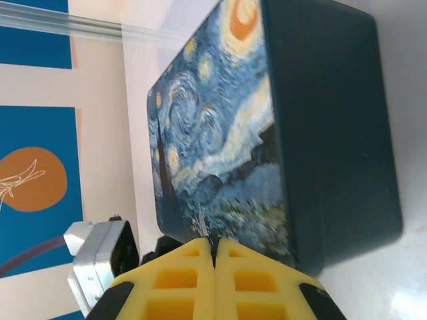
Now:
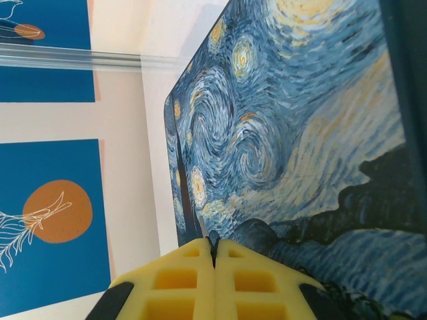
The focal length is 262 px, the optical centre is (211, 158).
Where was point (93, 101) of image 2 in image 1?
[70, 68]
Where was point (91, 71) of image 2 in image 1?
[67, 36]
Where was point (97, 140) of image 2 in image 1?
[73, 108]
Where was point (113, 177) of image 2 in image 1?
[90, 147]
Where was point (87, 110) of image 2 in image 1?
[63, 77]
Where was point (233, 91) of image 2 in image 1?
moved
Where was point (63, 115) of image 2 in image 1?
[36, 79]
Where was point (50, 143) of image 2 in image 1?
[22, 108]
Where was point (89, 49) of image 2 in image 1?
[66, 12]
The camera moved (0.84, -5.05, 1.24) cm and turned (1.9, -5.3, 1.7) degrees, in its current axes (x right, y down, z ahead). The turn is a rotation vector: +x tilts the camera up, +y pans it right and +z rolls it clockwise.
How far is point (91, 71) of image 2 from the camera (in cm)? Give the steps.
Same point in image 1: (67, 36)
Lens distortion: small
Without the rotation = (67, 36) rotated by (-1.9, 5.3, -1.7) degrees = (96, 55)
Disparity in y = 55 - 71 = -16 px
Pixels from centre = 55 - 158 = -103 px
Depth = (focal length × move down - pixels from centre × move ahead) / disparity = (262 × (-5.05) - (-103) × 1.24) / (-16) = (-1323.1 - (-127.72)) / (-16) = -1195.38 / (-16) = 74.7 cm
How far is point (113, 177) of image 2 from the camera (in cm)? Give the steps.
Same point in image 1: (90, 147)
Lens distortion: small
Without the rotation = (90, 147) rotated by (-1.9, 5.3, -1.7) degrees = (118, 159)
Disparity in y = 159 - 177 = -18 px
Pixels from centre = 159 - 158 = 1 px
Depth = (focal length × move down - pixels from centre × move ahead) / disparity = (262 × (-5.05) - 1 × 1.24) / (-18) = (-1323.1 - 1.24) / (-18) = -1324.34 / (-18) = 73.6 cm
